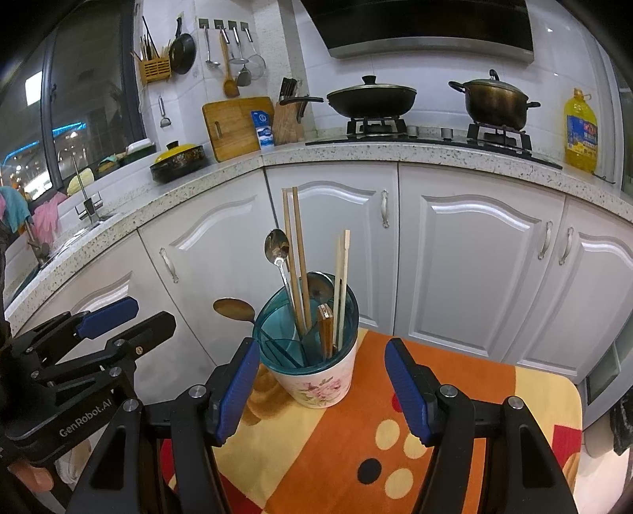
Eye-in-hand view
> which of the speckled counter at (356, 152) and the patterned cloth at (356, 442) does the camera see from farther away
speckled counter
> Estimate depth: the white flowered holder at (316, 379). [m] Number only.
0.232
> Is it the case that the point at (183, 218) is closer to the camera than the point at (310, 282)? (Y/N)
N
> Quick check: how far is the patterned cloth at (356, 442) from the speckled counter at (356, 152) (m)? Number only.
0.601
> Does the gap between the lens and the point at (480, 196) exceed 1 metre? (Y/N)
N
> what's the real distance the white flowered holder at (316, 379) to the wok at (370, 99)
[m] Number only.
0.781
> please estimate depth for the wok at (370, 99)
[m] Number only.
0.596
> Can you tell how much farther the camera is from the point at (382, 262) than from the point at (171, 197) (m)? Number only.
0.241
